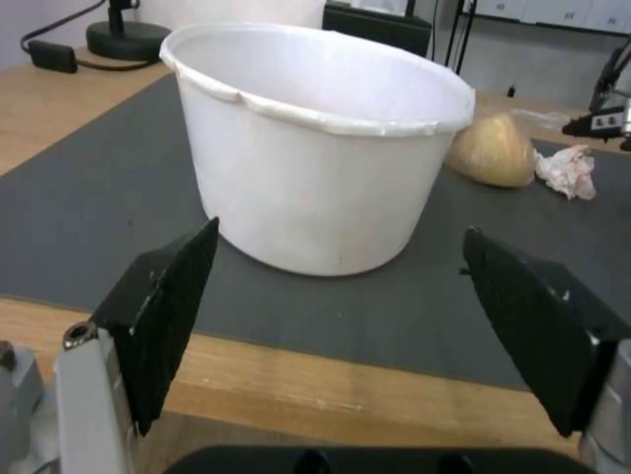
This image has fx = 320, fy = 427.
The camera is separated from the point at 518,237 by 28.8 centimeters.
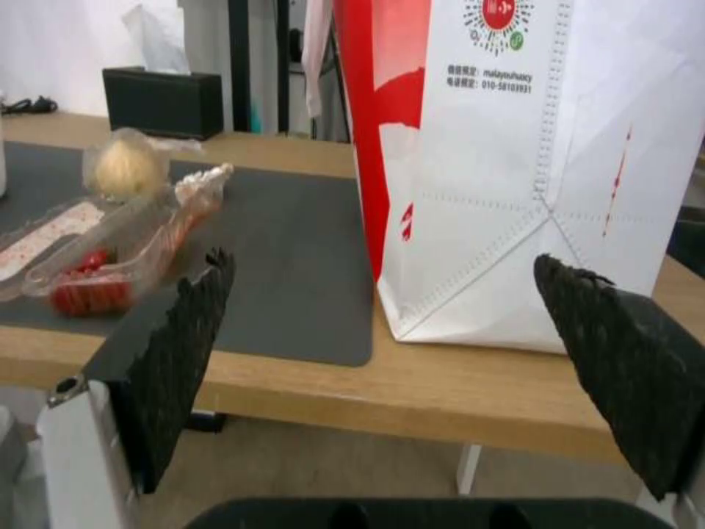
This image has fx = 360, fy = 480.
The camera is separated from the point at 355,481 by 114.8 centimeters.
